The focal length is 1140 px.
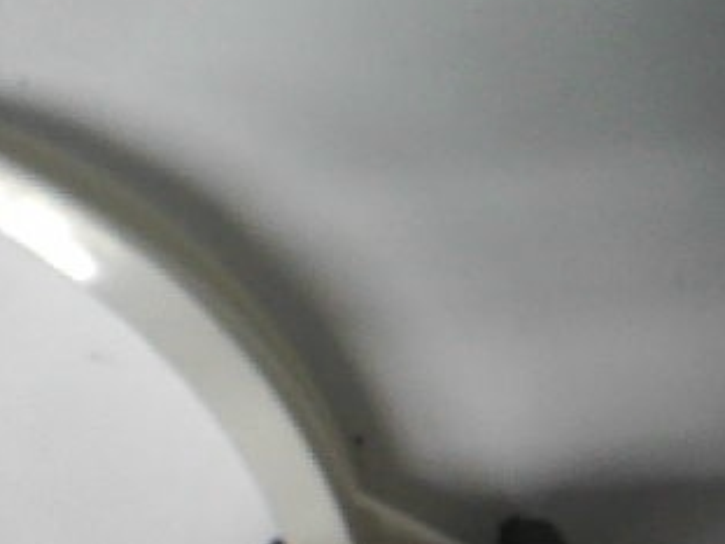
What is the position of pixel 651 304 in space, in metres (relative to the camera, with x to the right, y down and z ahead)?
(0.032, 0.004, 0.126)

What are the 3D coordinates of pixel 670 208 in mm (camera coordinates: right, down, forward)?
(34, -7, 125)

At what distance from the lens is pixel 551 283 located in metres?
0.126

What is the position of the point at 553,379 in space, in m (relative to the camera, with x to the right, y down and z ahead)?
(0.021, 0.012, 0.127)

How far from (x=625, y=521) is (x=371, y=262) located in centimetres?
4.1

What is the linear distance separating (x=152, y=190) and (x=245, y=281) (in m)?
0.014

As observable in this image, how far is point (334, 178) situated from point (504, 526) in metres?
0.041

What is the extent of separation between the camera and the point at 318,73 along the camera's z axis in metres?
0.125

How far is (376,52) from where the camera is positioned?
125 millimetres

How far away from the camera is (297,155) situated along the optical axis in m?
0.126

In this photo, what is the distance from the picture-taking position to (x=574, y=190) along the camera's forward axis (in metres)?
0.125

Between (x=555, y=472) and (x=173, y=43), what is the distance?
0.207 feet

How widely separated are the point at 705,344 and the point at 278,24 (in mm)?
58

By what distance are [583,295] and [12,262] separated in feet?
0.205

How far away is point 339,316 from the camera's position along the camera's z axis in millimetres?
127

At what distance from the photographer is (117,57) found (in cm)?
12.6

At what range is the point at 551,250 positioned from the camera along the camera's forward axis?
0.413ft

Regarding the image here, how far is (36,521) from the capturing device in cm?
13.1
